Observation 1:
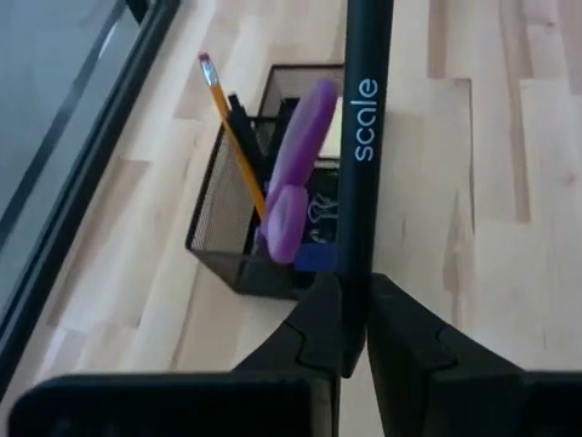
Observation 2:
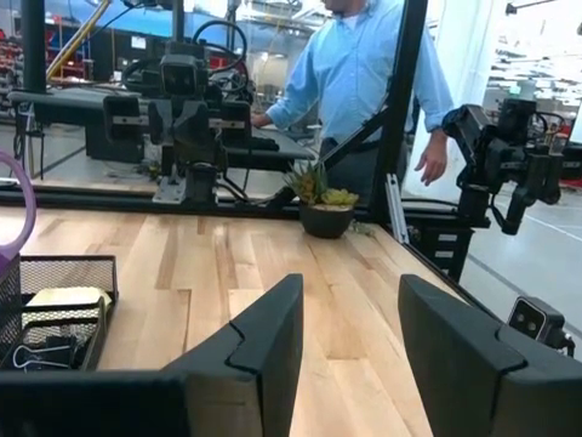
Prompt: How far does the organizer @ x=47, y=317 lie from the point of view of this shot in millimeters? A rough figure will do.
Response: About 366 mm

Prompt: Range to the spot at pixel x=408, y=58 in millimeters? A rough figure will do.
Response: About 730 mm

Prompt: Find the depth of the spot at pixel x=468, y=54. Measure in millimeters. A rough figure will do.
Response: About 3845 mm

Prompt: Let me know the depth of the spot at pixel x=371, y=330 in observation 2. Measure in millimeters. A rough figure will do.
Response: About 424 mm

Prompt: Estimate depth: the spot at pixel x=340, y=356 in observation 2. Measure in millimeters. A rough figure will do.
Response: About 377 mm

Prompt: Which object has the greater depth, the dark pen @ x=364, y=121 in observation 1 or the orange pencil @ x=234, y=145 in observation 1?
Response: The orange pencil

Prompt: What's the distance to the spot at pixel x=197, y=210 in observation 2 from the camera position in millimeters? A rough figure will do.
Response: About 795 mm

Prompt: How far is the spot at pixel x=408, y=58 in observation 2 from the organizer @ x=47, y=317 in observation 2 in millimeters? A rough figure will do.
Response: About 691 mm

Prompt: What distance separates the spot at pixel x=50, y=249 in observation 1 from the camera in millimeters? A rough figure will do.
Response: About 366 mm

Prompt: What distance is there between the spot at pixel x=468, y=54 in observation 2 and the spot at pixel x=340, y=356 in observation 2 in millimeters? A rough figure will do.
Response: About 4274 mm

